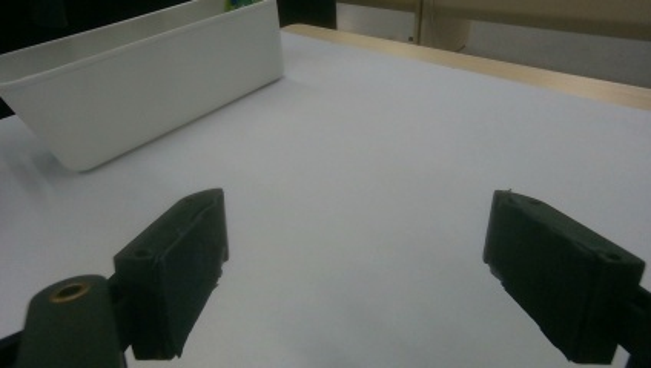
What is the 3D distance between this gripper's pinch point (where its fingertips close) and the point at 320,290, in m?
0.102

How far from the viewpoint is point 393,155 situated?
28.7 centimetres

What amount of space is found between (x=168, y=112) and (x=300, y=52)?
23.1cm

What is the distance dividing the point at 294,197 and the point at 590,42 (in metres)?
2.495

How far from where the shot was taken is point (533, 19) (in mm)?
1417

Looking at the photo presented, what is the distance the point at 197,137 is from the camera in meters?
0.340

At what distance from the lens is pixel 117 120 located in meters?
0.307

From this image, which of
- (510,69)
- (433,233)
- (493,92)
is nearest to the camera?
(433,233)

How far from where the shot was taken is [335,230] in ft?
0.758

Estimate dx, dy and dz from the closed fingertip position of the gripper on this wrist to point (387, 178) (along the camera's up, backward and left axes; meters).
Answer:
(0.013, -0.153, -0.042)

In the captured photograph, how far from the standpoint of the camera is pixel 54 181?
307 mm

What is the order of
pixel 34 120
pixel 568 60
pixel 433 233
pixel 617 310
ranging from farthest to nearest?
pixel 568 60, pixel 34 120, pixel 433 233, pixel 617 310

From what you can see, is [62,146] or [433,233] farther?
[62,146]

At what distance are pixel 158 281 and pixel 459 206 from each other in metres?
0.215

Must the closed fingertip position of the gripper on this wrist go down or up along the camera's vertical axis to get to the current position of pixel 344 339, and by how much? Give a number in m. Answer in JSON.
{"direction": "down", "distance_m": 0.073}

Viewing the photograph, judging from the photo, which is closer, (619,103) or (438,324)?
(438,324)

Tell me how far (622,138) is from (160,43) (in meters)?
0.406

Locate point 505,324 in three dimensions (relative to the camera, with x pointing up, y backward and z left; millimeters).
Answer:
(-73, -172, -94)

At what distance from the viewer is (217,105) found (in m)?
0.371

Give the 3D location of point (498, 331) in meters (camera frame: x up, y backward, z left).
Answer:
(-0.076, -0.170, -0.089)

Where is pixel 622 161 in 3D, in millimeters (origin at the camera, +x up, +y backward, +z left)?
(18, -250, -226)

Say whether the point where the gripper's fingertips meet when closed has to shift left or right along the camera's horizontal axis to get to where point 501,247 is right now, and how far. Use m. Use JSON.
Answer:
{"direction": "right", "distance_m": 0.038}

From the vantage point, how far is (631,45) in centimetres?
186.2

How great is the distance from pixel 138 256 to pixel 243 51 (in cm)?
34.4

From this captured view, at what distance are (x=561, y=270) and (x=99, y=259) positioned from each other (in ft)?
0.874

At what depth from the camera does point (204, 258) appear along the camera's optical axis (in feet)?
0.265
